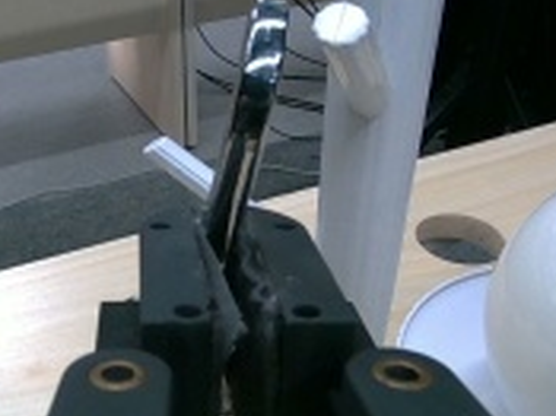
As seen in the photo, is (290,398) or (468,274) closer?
(290,398)

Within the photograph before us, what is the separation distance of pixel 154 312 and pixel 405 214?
0.298 feet

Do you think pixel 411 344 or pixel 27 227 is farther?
pixel 27 227

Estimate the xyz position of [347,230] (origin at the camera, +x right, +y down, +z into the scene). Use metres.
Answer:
(0.015, 0.005, 0.157)

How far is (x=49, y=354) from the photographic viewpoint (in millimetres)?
327

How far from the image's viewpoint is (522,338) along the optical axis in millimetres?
244

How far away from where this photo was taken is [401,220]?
160mm

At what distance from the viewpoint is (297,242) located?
10.1 centimetres

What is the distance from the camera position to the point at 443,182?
0.477 m

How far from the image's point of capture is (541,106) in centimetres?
143.5

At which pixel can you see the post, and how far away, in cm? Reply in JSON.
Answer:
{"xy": [386, 74], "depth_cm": 13.2}

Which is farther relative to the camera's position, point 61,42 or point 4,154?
point 4,154

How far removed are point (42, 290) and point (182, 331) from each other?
31.2cm

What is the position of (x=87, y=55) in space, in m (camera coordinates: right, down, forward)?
(-0.658, -0.528, 2.317)

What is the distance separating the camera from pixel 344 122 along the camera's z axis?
5.69 inches

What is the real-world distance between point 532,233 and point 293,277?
18.8 cm

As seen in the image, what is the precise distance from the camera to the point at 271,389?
0.269ft

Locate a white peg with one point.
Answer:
(347,49)
